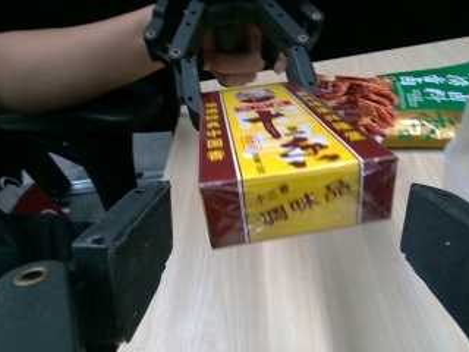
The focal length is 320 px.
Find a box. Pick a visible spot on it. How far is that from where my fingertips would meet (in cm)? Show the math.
Where the fingertips would meet: pixel (281, 194), depth ≈ 11.2 cm
Box: pixel (296, 173), depth ≈ 10.6 cm
Ahead = object depth - fingertip depth = 10.6 - 11.2 = -0.6 cm
Right of the fingertips ≈ 0.5 cm
Down from the fingertips ≈ -0.7 cm
Total distance = sqrt(ahead^2 + right^2 + down^2) = sqrt((-0.6)^2 + 0.5^2 + (-0.7)^2) = 1.0 cm
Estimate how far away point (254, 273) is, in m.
0.25
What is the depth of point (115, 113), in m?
0.37
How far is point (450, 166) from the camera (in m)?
0.23
